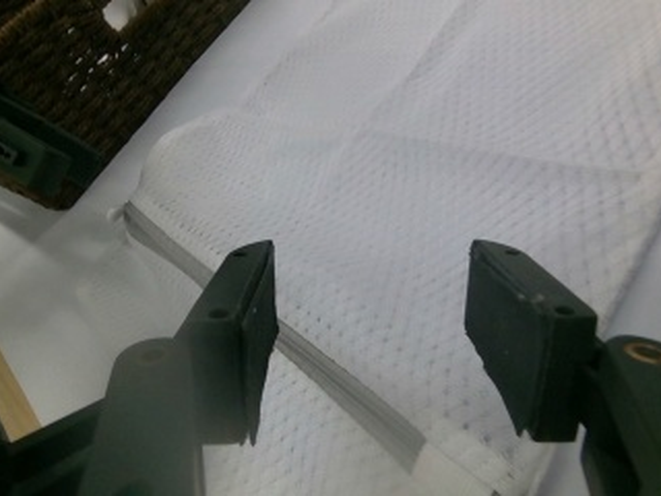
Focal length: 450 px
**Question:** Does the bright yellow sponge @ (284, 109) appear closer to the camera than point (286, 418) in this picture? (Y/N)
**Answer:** not found

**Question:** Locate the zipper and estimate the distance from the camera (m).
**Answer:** (176, 253), 0.27 metres

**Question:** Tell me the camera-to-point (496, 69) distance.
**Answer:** 0.23 metres

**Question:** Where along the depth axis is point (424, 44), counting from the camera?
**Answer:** 0.27 metres

